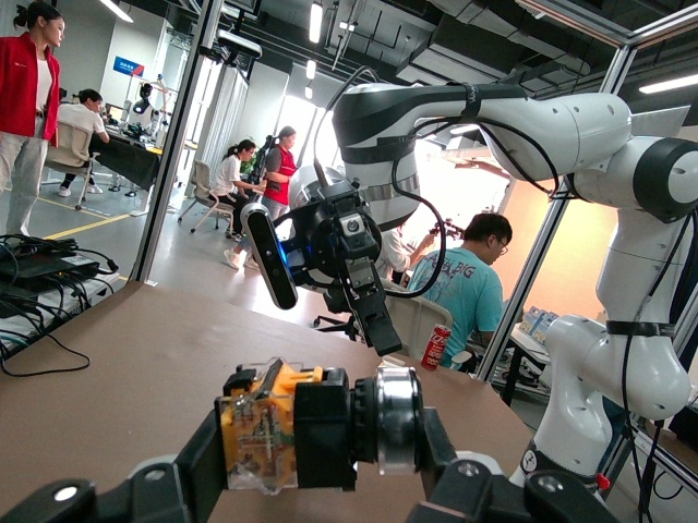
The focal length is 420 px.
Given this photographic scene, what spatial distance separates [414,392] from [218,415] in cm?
6.5

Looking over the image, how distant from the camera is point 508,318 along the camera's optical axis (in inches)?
63.35

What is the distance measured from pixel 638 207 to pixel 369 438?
59.4cm

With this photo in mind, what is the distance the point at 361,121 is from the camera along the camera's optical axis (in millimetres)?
460

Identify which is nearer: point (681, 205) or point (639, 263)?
point (681, 205)

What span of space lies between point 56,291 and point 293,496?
802 millimetres

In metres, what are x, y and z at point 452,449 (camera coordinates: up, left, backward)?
(-0.055, -0.030, -0.125)

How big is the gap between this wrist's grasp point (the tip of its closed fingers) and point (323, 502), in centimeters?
62.5

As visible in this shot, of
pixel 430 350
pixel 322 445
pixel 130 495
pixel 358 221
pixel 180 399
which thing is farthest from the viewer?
pixel 430 350

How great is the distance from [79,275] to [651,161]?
51.66 inches

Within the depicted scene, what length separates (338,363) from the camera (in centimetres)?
128.2

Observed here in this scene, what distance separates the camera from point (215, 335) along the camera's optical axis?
3.843ft

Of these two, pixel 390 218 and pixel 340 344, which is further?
pixel 340 344

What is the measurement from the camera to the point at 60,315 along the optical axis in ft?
3.20

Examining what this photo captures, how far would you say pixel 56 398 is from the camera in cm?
71.7

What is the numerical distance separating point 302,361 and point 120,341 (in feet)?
1.54

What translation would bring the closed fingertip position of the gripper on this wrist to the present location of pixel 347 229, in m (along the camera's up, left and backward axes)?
(0.096, -0.006, -0.222)

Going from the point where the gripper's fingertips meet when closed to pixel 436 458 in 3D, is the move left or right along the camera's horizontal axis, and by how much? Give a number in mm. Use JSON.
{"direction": "right", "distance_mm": 34}

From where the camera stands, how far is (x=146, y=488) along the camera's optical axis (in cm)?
10.6

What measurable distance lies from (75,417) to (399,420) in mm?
755

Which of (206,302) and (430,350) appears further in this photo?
(430,350)

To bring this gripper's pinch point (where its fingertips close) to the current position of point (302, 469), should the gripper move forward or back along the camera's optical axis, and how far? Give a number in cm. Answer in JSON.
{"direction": "back", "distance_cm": 3.2}

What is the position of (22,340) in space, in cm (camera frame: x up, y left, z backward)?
(-14.6, 64.7, -82.1)

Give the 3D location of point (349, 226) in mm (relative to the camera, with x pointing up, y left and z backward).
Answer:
(37, 3, -387)

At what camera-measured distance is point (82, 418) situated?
69.2cm

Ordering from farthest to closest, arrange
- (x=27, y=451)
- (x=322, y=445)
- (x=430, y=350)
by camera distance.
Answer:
(x=430, y=350)
(x=27, y=451)
(x=322, y=445)

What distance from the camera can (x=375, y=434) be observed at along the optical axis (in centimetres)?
13.6
